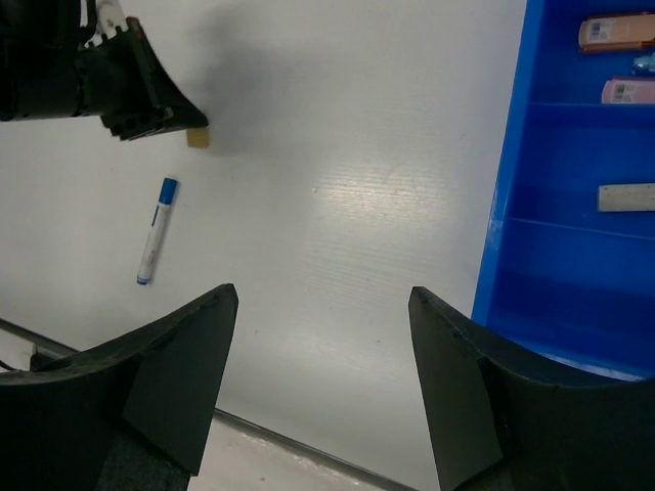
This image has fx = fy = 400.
[INFO] the blue tray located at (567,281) horizontal side vs hand: right
[INFO] depth reading for the blue tray: 32.8 centimeters
